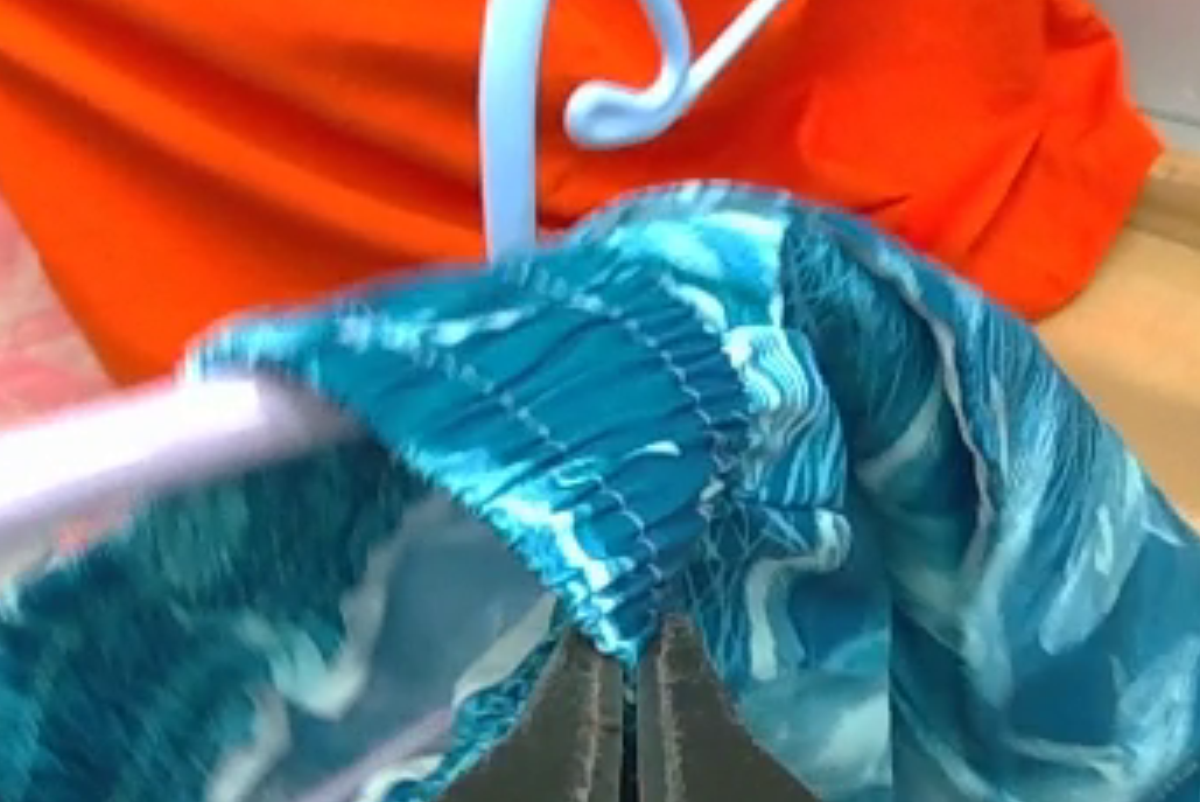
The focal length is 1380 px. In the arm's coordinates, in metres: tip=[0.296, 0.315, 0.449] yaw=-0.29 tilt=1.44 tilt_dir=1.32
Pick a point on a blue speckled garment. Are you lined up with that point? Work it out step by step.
Blue speckled garment: pixel (736, 415)
Where the gripper would land, going straight down: (635, 651)
Gap right in the image ≈ 0.014 m
Gap up in the image ≈ 0.023 m
Image right, in the arm's axes = (cos(yaw), sin(yaw)) = (cos(-0.29), sin(-0.29)) = (0.958, -0.286)
Image up, in the arm's axes = (-sin(yaw), cos(yaw)) = (0.286, 0.958)
Move = gap right × image right + gap up × image up = 0.014 × (0.958, -0.286) + 0.023 × (0.286, 0.958) = (0.020, 0.018) m
Target = tip + move = (0.296, 0.315) + (0.020, 0.018) = (0.316, 0.333) m
Distance to move = √(0.020² + 0.018²) = 0.027 m
Lined up (within 0.02 m)? 0.027 ≥ 0.02, so no
